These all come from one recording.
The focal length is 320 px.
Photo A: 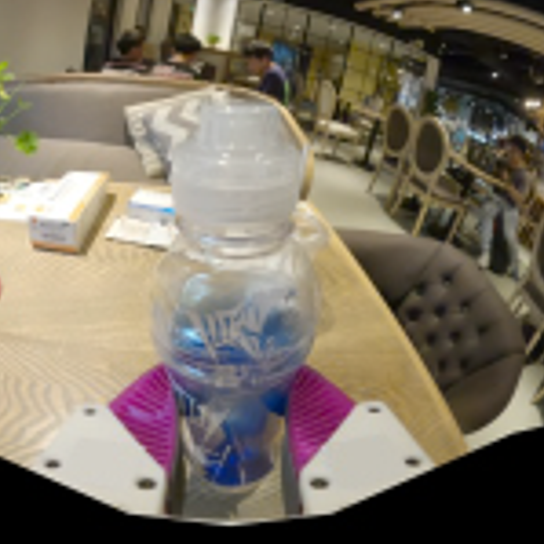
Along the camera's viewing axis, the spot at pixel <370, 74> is 5.59 meters out.
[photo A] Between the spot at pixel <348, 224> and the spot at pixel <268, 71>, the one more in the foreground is the spot at pixel <268, 71>.
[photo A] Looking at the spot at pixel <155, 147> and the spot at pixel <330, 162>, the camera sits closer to the spot at pixel <155, 147>.
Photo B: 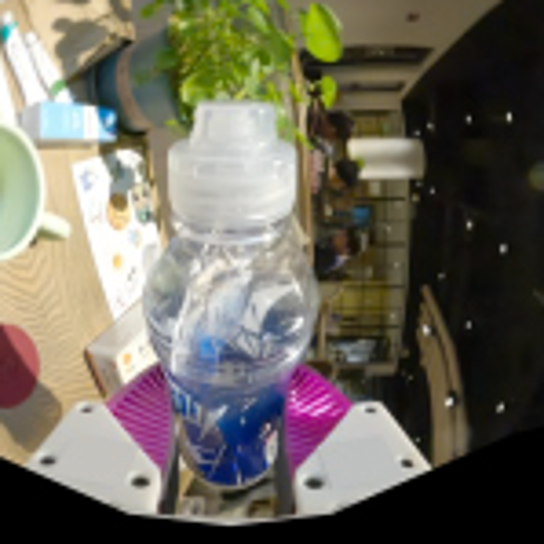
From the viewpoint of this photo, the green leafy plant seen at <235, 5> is 0.22 meters away.
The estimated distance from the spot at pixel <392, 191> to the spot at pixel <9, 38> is 6.49 meters.
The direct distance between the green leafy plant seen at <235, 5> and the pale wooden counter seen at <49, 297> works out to 0.36 meters.
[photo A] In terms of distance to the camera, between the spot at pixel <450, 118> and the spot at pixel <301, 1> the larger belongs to the spot at pixel <450, 118>.
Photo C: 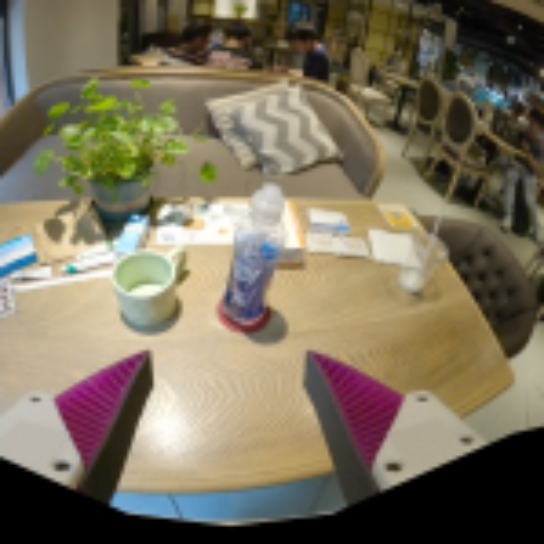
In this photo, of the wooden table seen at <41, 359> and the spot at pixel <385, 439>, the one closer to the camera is the spot at pixel <385, 439>.
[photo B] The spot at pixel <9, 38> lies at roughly 0.15 meters from the camera.
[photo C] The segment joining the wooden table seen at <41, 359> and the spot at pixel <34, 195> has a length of 0.85 meters.
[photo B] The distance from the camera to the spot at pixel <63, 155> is 0.28 meters.
